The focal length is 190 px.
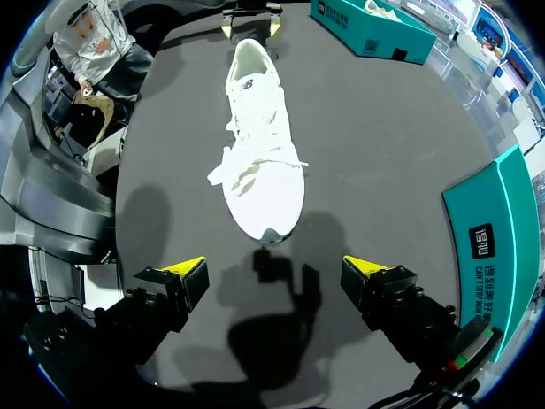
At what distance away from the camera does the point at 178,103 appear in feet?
1.093

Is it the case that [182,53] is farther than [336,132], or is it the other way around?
[182,53]

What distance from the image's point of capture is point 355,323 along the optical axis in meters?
0.208

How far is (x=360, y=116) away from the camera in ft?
0.952

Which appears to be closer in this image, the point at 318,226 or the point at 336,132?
the point at 318,226

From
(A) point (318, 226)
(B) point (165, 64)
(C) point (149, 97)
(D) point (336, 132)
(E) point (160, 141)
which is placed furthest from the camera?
(B) point (165, 64)

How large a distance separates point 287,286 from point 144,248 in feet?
0.773

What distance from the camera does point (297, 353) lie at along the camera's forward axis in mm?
203

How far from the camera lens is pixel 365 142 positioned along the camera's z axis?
276 millimetres

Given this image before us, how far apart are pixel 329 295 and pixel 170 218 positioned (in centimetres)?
26.0

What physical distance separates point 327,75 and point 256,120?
0.264m

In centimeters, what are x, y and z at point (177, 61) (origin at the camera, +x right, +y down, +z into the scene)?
(-29.5, -43.0, 39.4)

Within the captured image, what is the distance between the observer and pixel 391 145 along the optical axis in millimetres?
271

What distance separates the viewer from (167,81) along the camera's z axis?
1.196ft

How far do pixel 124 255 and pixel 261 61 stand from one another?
403mm

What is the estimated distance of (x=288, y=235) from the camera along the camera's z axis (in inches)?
9.73

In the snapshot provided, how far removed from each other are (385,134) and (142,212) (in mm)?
453

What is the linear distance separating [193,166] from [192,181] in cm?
2.7

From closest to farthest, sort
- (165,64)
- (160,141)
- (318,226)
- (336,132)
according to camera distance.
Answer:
(318,226) → (336,132) → (160,141) → (165,64)

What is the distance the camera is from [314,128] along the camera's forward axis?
289mm

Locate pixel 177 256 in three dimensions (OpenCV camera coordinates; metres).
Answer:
(-0.143, 0.080, 0.250)

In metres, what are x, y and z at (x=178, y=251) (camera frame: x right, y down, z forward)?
(-0.141, 0.073, 0.252)

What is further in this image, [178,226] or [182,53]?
[182,53]
